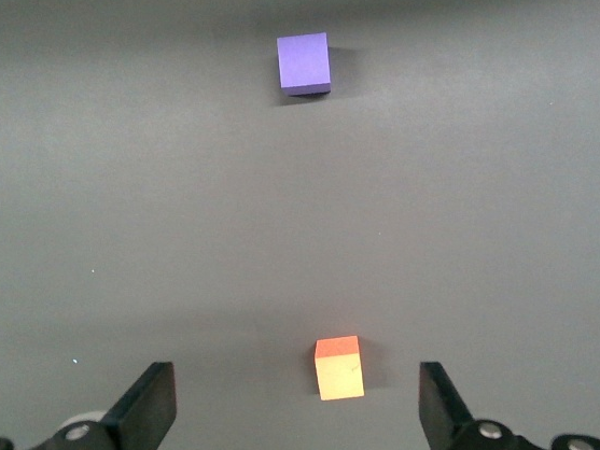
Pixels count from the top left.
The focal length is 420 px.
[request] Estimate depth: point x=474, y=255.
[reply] About 58.0 cm.
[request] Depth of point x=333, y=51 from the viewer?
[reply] 56.4 cm, roughly.
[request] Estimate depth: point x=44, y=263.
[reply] 64.7 cm, roughly.
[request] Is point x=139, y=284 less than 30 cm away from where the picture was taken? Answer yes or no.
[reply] No
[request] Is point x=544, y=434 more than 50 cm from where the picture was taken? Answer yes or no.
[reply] Yes
